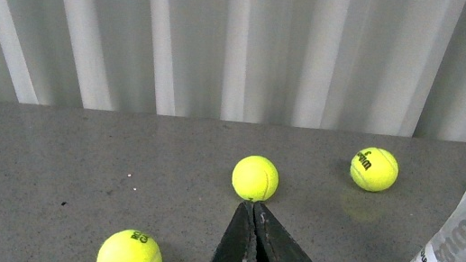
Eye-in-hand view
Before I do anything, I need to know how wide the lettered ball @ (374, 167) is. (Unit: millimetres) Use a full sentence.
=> The lettered ball @ (374, 167) is approximately 67 mm in width.
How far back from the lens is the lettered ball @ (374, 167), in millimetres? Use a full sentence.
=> The distance between the lens and the lettered ball @ (374, 167) is 528 mm.
